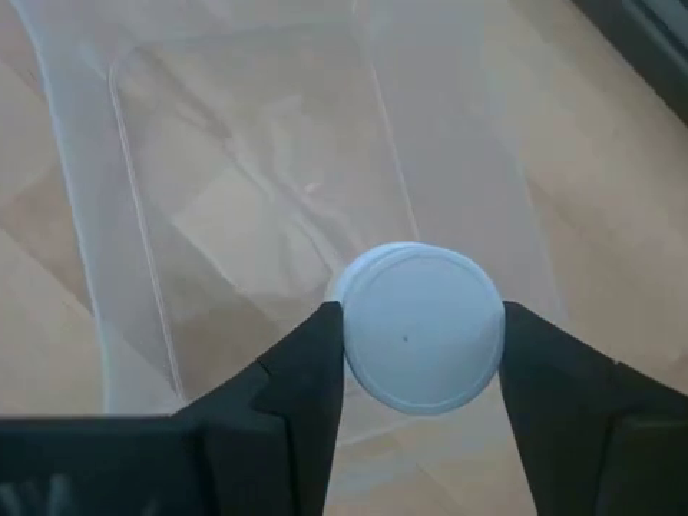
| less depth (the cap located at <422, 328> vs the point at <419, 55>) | the cap located at <422, 328> |
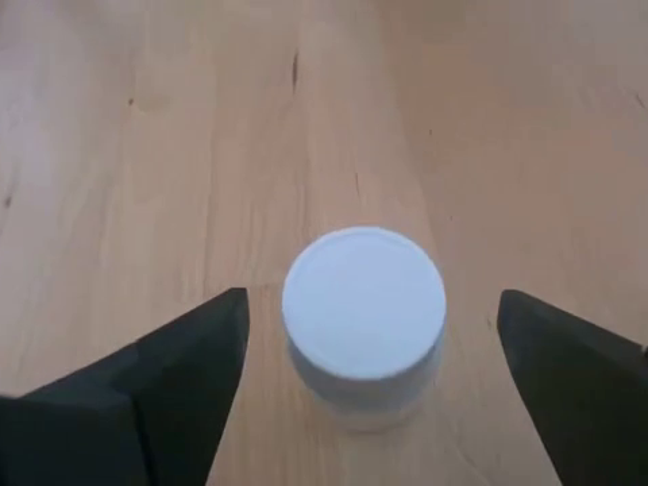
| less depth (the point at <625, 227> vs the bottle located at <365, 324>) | the bottle located at <365, 324> |
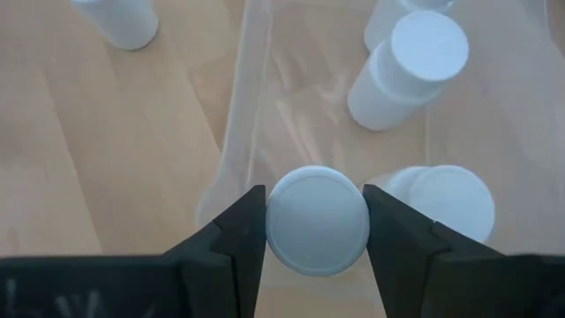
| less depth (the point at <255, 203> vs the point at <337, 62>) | the point at <255, 203> |
